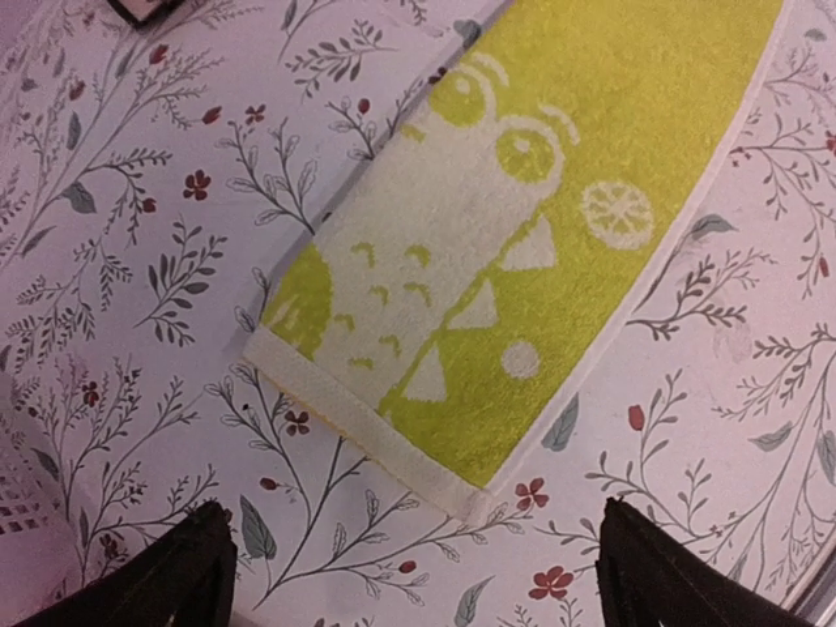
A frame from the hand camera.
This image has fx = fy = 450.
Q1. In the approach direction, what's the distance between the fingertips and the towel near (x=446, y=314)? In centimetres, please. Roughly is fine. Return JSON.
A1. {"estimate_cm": 9}

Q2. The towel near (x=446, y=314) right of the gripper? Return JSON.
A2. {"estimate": true}

